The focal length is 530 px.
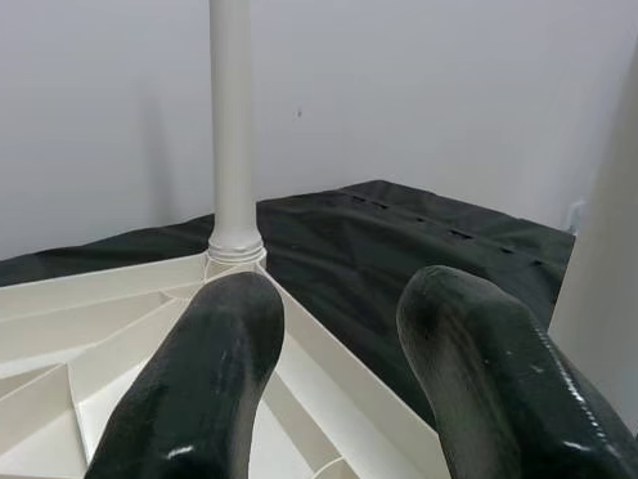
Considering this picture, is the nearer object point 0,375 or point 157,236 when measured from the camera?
point 0,375

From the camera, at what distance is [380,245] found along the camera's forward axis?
53.1 centimetres

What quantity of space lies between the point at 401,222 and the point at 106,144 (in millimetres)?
322

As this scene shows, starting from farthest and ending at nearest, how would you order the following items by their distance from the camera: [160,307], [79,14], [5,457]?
[79,14], [160,307], [5,457]

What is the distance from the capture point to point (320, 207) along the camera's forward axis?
2.062 feet

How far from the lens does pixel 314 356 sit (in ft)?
1.058

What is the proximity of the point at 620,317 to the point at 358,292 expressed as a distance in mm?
274

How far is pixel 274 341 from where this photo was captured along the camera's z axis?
9.5 centimetres

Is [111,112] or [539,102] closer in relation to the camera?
[111,112]

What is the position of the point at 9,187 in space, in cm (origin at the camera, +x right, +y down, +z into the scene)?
(-27.7, -4.7, 46.0)

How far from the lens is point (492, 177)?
0.897 meters

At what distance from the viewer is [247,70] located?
37.0cm

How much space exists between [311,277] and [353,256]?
0.217 feet

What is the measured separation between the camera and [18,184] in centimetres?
46.5

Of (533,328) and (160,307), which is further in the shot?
(160,307)

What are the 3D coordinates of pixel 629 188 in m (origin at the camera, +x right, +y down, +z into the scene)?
(0.088, -0.014, 0.152)

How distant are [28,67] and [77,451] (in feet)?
1.166

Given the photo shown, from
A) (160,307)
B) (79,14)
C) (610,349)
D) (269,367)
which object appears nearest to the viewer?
(269,367)

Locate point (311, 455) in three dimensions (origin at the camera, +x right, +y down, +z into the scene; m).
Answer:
(-0.003, 0.106, 0.252)

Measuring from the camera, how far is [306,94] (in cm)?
65.3

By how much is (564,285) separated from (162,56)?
463mm

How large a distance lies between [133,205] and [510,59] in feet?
2.078

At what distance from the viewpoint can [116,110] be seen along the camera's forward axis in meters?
0.507
